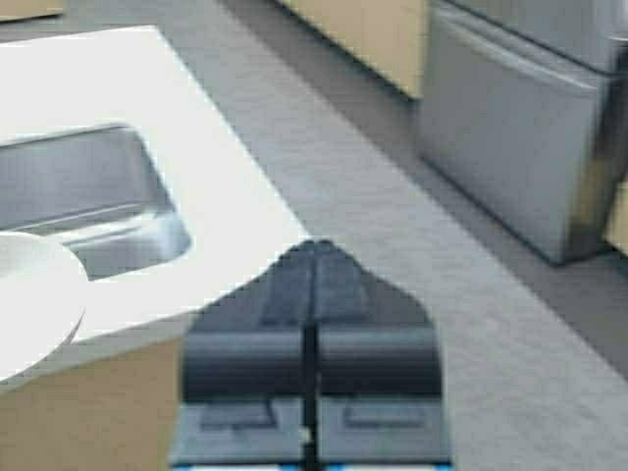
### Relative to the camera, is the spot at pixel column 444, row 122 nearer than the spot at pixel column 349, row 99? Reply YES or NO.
YES

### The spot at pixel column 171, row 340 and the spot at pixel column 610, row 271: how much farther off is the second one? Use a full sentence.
Relative to the camera, the spot at pixel column 610, row 271 is deeper than the spot at pixel column 171, row 340 by 123 centimetres.

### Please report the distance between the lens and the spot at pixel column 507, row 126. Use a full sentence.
The depth of the spot at pixel column 507, row 126 is 191 centimetres.

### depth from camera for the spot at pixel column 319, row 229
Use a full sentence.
In this image, the depth of the spot at pixel column 319, row 229 is roughly 205 centimetres.

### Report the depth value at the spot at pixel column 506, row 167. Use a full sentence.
The distance from the camera to the spot at pixel column 506, row 167 is 196 centimetres.

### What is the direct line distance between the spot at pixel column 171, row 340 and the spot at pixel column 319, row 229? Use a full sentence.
The direct distance between the spot at pixel column 171, row 340 and the spot at pixel column 319, row 229 works out to 142 centimetres.

